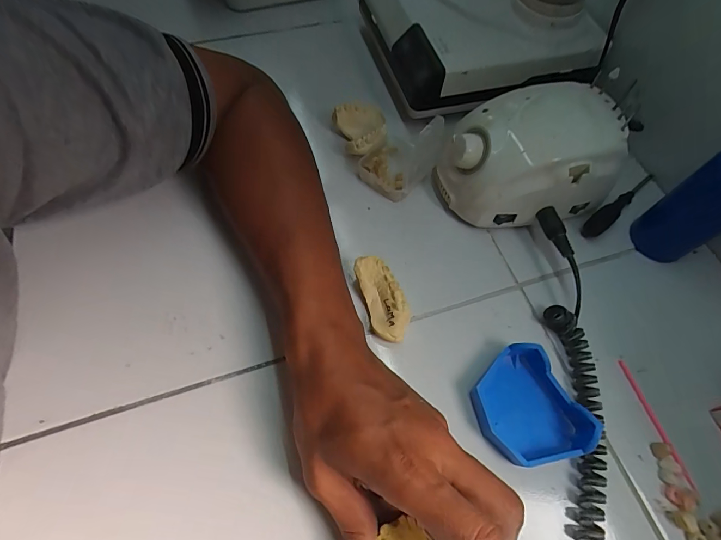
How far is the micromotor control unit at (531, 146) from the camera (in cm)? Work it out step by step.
Endpoints: (443, 156), (627, 156)
Physical size ≈ 16.4 cm
Apparent size = 627 − 443 = 184 px
Focal length ≈ 380 px
Depth = focal length × physical size ÷ apparent size = 380 × 16.4 ÷ 184 = 33.9 cm
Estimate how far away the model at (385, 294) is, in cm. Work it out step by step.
Endpoints: (371, 256), (397, 342)
Physical size ≈ 7.3 cm
Apparent size = √((397 − 371)² + (342 − 256)²) = 90 px
Depth = focal length × physical size ÷ apparent size = 380 × 7.3 ÷ 90 = 30.8 cm
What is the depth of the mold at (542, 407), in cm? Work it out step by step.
Endpoints: (506, 347), (588, 453)
Physical size ≈ 9.7 cm
Apparent size = √((588 − 506)² + (453 − 347)²) = 134 px
Depth = focal length × physical size ÷ apparent size = 380 × 9.7 ÷ 134 = 27.5 cm
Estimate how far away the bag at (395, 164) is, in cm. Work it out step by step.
Endpoints: (360, 179), (443, 118)
Physical size ≈ 9.3 cm
Apparent size = √((443 − 360)² + (179 − 118)²) = 103 px
Depth = focal length × physical size ÷ apparent size = 380 × 9.3 ÷ 103 = 34.3 cm
